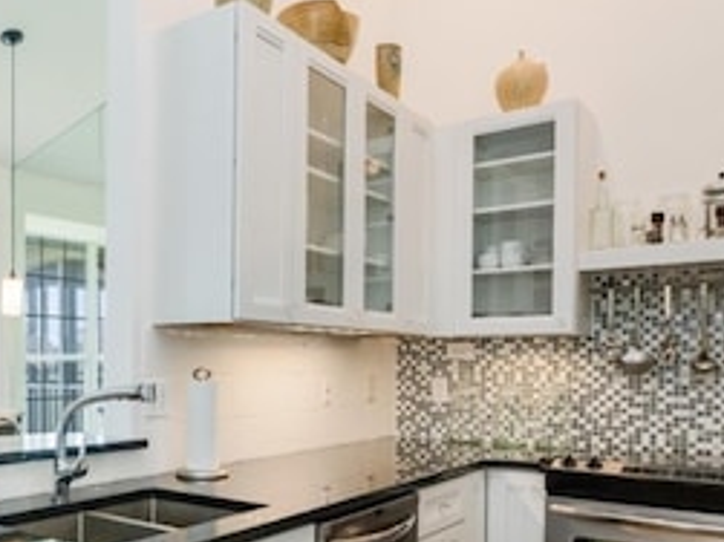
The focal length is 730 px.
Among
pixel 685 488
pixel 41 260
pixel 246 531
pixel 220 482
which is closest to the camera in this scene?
pixel 246 531

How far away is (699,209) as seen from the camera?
3480 mm

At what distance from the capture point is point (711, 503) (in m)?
2.67

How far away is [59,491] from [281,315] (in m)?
0.91

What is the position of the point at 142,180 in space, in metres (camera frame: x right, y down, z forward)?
(-0.70, -0.29, 2.30)

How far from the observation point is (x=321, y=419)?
10.6 ft

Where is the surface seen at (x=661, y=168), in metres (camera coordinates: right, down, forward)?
(1.14, -0.38, 3.61)

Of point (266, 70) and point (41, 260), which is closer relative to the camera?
point (266, 70)

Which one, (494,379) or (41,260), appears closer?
(494,379)

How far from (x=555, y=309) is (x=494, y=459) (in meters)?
0.67

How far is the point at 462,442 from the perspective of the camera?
3623 mm

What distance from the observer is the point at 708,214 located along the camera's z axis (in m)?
3.32

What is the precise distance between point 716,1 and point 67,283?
15.4 feet

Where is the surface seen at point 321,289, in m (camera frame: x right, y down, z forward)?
(-0.16, 0.07, 2.67)

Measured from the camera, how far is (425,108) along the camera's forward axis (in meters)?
4.08

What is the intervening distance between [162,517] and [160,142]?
1.20 m

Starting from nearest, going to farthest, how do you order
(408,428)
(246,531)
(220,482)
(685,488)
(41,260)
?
(246,531), (220,482), (685,488), (408,428), (41,260)

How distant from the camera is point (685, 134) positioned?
11.8ft

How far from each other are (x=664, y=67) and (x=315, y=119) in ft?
5.54

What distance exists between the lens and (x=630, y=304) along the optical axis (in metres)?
3.51

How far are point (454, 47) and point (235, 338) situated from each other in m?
2.05

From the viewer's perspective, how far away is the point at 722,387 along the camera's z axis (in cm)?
332
